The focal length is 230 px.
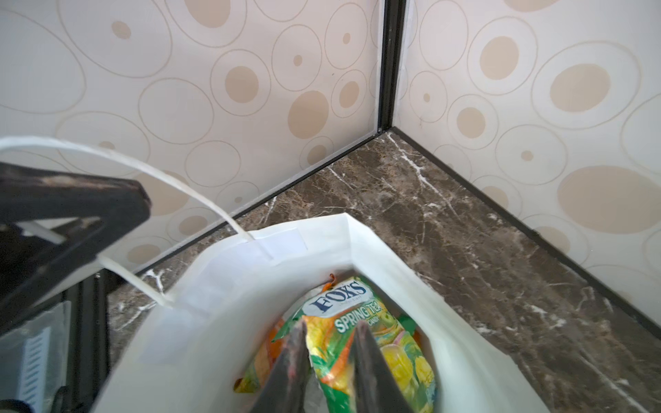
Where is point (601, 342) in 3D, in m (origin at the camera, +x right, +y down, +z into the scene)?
(0.380, 0.181, 0.322)

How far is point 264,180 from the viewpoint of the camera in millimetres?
569

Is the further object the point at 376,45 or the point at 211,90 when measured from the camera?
the point at 376,45

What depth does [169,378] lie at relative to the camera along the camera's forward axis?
0.155 meters

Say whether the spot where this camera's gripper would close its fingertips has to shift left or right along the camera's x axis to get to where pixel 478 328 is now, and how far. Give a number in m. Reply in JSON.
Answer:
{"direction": "right", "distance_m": 0.224}

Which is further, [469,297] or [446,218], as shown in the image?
[446,218]

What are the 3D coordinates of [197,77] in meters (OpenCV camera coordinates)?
(-0.209, -0.187, 0.363)

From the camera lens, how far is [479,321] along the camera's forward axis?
35.2cm

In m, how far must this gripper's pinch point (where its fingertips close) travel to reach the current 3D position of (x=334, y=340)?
0.113

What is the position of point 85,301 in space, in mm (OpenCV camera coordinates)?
(-469, 173, 441)

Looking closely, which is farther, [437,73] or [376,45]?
[376,45]

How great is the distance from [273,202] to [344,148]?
260 mm

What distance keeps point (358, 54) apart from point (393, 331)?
0.496m

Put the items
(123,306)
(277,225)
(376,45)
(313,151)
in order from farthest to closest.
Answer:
(313,151), (376,45), (123,306), (277,225)

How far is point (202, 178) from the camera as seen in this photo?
47.5 cm

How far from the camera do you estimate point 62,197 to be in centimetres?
8.7

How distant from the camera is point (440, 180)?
503mm

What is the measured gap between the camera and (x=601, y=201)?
33.8cm

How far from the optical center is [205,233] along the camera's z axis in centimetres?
52.4

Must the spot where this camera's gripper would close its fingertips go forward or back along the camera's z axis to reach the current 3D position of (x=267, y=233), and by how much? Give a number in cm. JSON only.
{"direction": "forward", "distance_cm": 7.6}

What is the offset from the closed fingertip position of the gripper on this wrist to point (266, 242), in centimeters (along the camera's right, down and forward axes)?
(-4.8, -2.3, 8.2)

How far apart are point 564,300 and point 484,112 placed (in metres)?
0.313

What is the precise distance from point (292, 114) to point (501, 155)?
41.7 cm

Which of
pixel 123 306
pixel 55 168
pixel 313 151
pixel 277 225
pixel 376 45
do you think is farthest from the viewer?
pixel 313 151

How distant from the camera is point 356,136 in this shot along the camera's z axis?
0.658 meters

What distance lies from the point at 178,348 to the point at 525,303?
0.458 metres

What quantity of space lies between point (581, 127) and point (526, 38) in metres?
0.138
